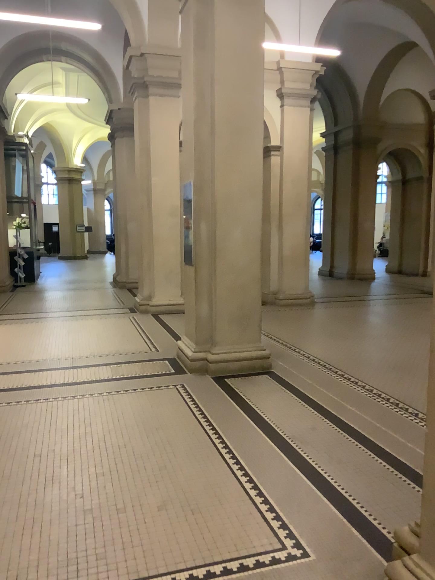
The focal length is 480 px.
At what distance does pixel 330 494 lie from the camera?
2.80 meters

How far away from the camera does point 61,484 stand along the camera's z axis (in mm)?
2887

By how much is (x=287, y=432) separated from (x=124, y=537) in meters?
1.59

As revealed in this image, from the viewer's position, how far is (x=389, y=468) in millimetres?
3092

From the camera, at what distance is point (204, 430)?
3.67 meters

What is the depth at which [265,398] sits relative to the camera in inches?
172

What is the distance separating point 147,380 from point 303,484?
2327 mm

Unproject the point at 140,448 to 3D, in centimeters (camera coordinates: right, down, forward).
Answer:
(-53, 115, 336)

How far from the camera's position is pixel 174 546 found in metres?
2.33

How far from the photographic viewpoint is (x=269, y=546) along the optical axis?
234 centimetres

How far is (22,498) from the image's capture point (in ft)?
9.02

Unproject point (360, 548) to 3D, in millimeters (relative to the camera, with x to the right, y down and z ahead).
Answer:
(692, 1276, 2318)

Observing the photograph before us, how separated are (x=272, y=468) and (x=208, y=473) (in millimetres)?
411

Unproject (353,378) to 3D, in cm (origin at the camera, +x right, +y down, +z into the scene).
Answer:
(138, 96, 486)

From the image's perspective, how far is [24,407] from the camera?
4.15 m
